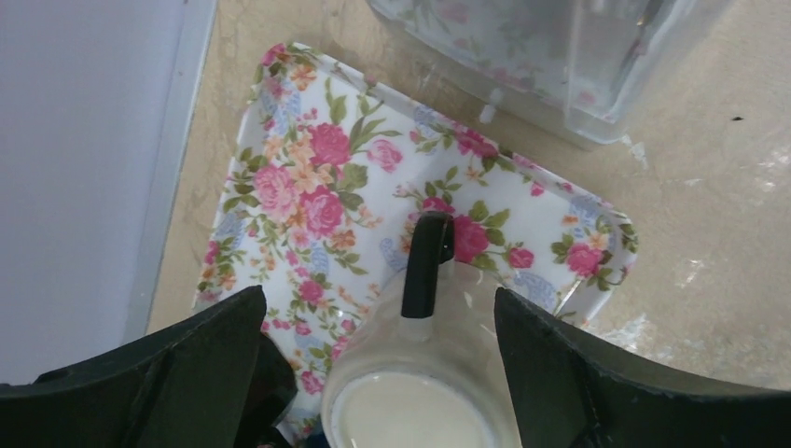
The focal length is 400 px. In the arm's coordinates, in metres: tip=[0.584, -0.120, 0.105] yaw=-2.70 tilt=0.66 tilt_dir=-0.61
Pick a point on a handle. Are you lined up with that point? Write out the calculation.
Handle: pixel (427, 266)
Going straight down, the gripper lands at: (396, 276)
Error right in the image ≈ 0.012 m
Error up in the image ≈ 0.004 m
Image right, in the arm's axes = (cos(yaw), sin(yaw)) = (cos(-2.70), sin(-2.70)) = (-0.904, -0.427)
Image up, in the arm's axes = (-sin(yaw), cos(yaw)) = (0.427, -0.904)
Move = error right × image right + error up × image up = 0.012 × (-0.904, -0.427) + 0.004 × (0.427, -0.904) = (-0.009, -0.009) m
New position = tip + move = (0.584, -0.120) + (-0.009, -0.009) = (0.575, -0.129) m
Length of the move = √((-0.009)² + (-0.009)²) = 0.013 m
Lined up (within 0.02 m)? 0.013 < 0.02, so yes
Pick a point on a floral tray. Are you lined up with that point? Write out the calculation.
Floral tray: pixel (308, 177)
Going straight down, the gripper lands at: (396, 276)
Error right in the image ≈ -0.081 m
Error up in the image ≈ 0.026 m
Image right, in the arm's axes = (cos(yaw), sin(yaw)) = (cos(-2.70), sin(-2.70)) = (-0.904, -0.427)
Image up, in the arm's axes = (-sin(yaw), cos(yaw)) = (0.427, -0.904)
Move = error right × image right + error up × image up = -0.081 × (-0.904, -0.427) + 0.026 × (0.427, -0.904) = (0.084, 0.011) m
New position = tip + move = (0.584, -0.120) + (0.084, 0.011) = (0.668, -0.109) m
Length of the move = √(0.084² + 0.011²) = 0.085 m
Lined up (within 0.02 m)? 0.085 ≥ 0.02, so no
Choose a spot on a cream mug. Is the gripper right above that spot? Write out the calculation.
Cream mug: pixel (418, 401)
Going straight down, the gripper lands at: (396, 276)
Error right in the image ≈ 0.018 m
Error up in the image ≈ -0.037 m
Image right, in the arm's axes = (cos(yaw), sin(yaw)) = (cos(-2.70), sin(-2.70)) = (-0.904, -0.427)
Image up, in the arm's axes = (-sin(yaw), cos(yaw)) = (0.427, -0.904)
Move = error right × image right + error up × image up = 0.018 × (-0.904, -0.427) + (-0.037) × (0.427, -0.904) = (-0.032, 0.026) m
New position = tip + move = (0.584, -0.120) + (-0.032, 0.026) = (0.552, -0.094) m
Length of the move = √((-0.032)² + 0.026²) = 0.041 m
Lined up (within 0.02 m)? 0.041 ≥ 0.02, so no
